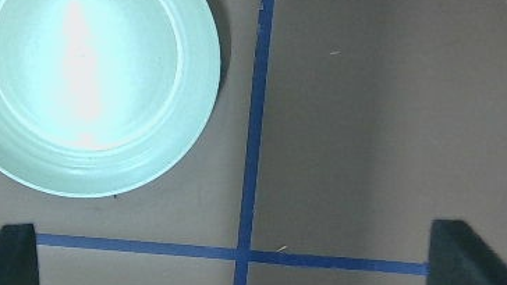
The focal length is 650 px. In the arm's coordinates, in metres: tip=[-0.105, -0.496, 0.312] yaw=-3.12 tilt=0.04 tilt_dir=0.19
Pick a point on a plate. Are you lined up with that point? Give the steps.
Plate: pixel (80, 47)
Where the gripper would land: (226, 40)
Error right in the picture ≈ -0.103 m
Error up in the picture ≈ -0.004 m
Picture right, in the arm's axes = (cos(yaw), sin(yaw)) = (cos(-3.12), sin(-3.12)) = (-1.000, -0.022)
Picture up, in the arm's axes = (-sin(yaw), cos(yaw)) = (0.022, -1.000)
Move = error right * picture right + error up * picture up = -0.103 * (-1.000, -0.022) + (-0.004) * (0.022, -1.000) = (0.103, 0.006) m
Goal = tip + move = (-0.105, -0.496) + (0.103, 0.006) = (-0.002, -0.490) m
Length of the move = sqrt(0.103^2 + 0.006^2) = 0.103 m
Lined up (within 0.02 m)? 0.103 >= 0.02, so no
